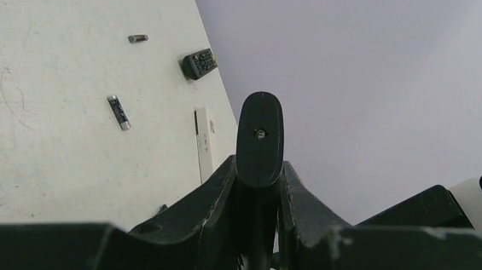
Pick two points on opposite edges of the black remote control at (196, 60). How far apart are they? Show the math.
True size ≈ 4.3 cm
Endpoints: (193, 53), (202, 75)
Apparent size = √((202 - 193)² + (75 - 53)²) = 24 px
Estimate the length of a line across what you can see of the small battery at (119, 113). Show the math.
True size ≈ 4.3 cm
Endpoints: (111, 96), (127, 130)
Apparent size = √((127 - 111)² + (130 - 96)²) = 38 px
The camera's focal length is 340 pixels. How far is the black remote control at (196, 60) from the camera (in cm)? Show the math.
Distance = focal length × true size / apparent size = 340 × 4.3 / 24 = 60.9 cm
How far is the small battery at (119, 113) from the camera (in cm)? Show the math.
Distance = focal length × true size / apparent size = 340 × 4.3 / 38 = 38.5 cm
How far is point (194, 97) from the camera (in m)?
0.63
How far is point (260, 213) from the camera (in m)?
0.10
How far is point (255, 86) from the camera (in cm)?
84.4
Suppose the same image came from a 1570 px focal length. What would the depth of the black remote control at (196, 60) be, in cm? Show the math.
Distance = focal length × true size / apparent size = 1570 × 4.3 / 24 = 281.3 cm
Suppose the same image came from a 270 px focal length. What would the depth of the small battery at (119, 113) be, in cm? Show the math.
Distance = focal length × true size / apparent size = 270 × 4.3 / 38 = 30.6 cm
